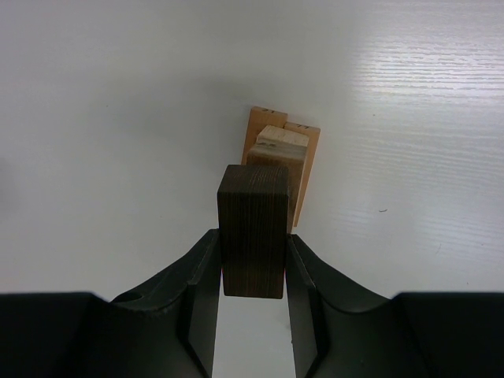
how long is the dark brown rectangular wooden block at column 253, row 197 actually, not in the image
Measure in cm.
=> 6.2
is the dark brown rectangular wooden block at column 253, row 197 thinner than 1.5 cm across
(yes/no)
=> no
